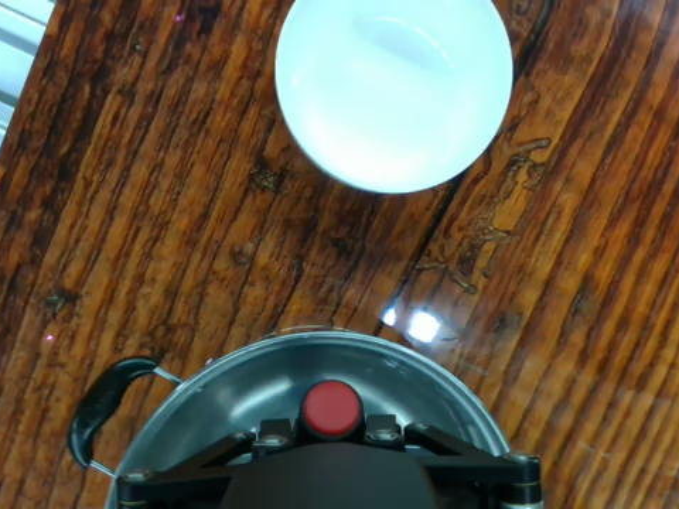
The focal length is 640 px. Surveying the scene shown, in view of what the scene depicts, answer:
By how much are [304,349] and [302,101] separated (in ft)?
0.574

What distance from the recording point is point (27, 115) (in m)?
0.461

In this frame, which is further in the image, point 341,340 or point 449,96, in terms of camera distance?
point 449,96

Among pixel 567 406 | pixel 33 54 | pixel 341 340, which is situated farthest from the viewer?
pixel 567 406

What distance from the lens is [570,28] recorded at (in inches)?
19.69

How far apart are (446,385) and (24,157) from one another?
0.339m

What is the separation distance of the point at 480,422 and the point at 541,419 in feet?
0.391

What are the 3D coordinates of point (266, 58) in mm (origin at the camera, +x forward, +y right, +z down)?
(477, -54, -145)

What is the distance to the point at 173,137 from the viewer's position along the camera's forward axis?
473 mm

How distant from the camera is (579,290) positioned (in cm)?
51.3

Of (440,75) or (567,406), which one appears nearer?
(440,75)

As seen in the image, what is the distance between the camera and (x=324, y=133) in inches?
18.39

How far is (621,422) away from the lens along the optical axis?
52.3 centimetres

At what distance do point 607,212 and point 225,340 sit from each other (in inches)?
12.47

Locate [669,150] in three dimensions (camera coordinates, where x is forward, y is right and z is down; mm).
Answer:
(514, 263, -83)

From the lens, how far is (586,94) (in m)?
0.504

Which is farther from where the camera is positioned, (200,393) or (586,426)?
(586,426)

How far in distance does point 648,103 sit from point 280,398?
36.8cm

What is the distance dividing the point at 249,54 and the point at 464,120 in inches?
6.51

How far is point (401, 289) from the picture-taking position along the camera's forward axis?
0.497 m

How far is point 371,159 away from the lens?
0.475 m

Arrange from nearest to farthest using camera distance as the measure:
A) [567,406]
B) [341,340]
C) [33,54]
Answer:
[341,340], [33,54], [567,406]

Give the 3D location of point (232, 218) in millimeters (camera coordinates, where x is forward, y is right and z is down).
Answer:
(480, -80, -27)
